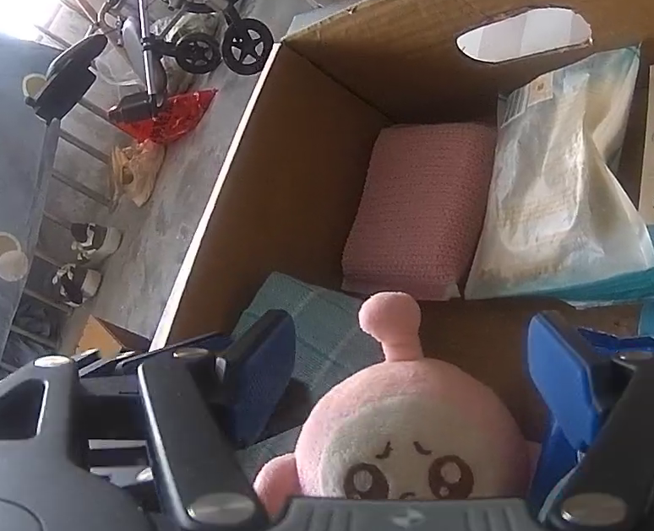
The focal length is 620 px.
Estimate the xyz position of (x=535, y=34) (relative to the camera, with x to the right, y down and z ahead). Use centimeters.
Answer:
(10.6, -11.8, 29.5)

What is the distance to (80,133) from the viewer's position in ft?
7.95

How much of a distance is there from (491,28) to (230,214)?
0.17m

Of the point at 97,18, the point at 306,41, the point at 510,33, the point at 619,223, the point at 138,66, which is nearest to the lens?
the point at 619,223

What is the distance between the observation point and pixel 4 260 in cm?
226.8

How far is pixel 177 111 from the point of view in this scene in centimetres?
218.1

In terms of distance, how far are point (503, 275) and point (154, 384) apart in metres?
0.24

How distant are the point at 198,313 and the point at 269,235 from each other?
0.06m

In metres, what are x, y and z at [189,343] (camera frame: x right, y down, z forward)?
(-0.072, 0.041, 0.325)

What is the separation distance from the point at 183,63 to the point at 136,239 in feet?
2.19

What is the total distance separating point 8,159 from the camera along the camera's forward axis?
2.24 m

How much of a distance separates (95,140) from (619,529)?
264.9 centimetres

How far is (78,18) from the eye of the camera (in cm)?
239.2

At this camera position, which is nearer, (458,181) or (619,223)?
(619,223)

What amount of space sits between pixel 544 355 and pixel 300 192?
0.890ft

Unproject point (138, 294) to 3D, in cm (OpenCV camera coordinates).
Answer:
(-61.7, 10.5, 201.5)

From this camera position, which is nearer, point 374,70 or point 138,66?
point 374,70

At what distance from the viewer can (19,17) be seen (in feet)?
7.48

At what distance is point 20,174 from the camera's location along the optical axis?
7.471 feet

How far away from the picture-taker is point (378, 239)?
0.36 metres

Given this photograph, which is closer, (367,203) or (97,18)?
(367,203)

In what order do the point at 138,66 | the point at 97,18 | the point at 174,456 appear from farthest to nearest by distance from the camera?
the point at 97,18
the point at 138,66
the point at 174,456

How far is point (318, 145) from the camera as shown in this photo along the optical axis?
1.240 feet
